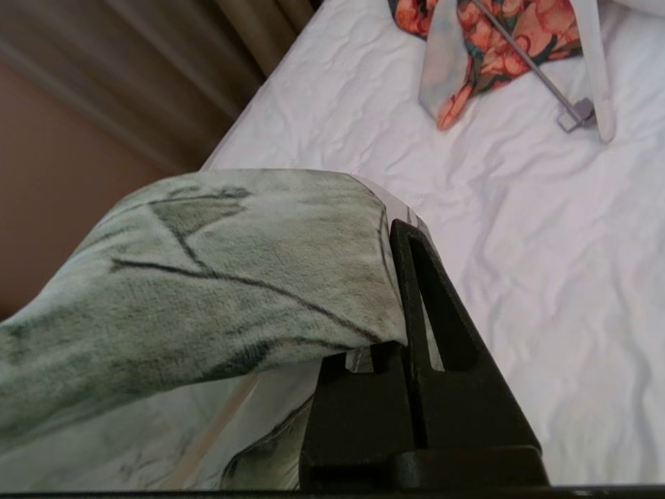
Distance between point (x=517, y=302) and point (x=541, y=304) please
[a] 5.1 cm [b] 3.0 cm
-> [b] 3.0 cm
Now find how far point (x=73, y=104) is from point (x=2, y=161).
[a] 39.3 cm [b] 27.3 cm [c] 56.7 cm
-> [b] 27.3 cm
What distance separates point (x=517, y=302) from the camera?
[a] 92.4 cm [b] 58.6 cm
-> [b] 58.6 cm
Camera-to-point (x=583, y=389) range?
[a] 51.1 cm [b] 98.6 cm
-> [a] 51.1 cm
